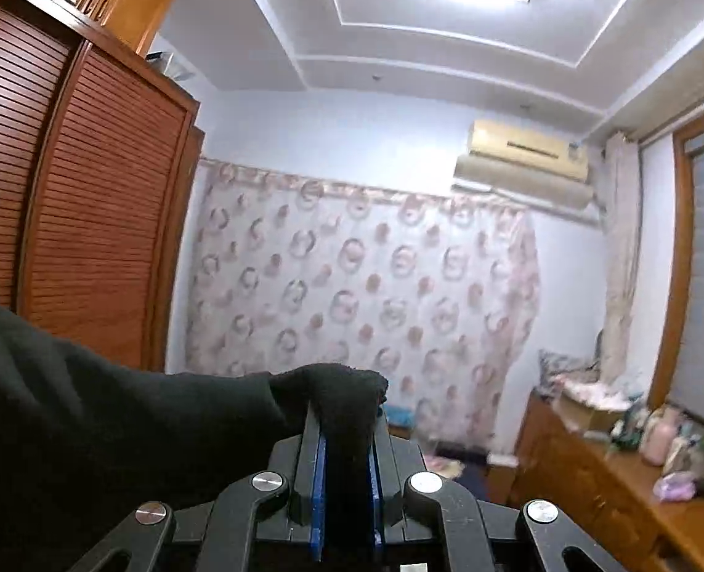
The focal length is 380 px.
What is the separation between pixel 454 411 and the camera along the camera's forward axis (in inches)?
85.38

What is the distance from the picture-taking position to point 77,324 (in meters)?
1.048

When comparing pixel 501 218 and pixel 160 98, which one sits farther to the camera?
pixel 501 218

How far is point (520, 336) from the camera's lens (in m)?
2.142

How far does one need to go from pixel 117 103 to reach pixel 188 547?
136.2 centimetres

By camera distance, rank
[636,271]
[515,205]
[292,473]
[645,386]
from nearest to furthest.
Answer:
[292,473] → [645,386] → [636,271] → [515,205]

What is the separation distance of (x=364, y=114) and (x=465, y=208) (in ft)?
2.812

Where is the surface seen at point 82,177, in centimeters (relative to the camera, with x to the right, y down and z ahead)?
(-80.8, -34.5, 95.2)

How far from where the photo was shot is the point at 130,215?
4.103ft

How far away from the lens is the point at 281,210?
7.752 ft

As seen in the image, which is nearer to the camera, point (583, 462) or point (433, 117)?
point (583, 462)

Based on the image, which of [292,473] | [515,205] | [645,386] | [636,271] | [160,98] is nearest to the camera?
[292,473]

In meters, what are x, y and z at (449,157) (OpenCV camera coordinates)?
(0.584, -0.781, 2.240)

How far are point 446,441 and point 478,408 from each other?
273mm

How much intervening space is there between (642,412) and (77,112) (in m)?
2.447

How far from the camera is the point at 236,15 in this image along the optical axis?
1.564 metres

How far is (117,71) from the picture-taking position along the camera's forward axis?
0.952 m

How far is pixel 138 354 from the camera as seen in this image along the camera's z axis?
1420 mm

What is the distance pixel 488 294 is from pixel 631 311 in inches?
34.06

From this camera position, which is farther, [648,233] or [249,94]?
[249,94]

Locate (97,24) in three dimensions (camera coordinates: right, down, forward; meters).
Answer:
(-0.750, -0.809, 0.788)

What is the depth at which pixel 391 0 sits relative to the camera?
1.433m

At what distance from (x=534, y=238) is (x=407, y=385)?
115.5 centimetres
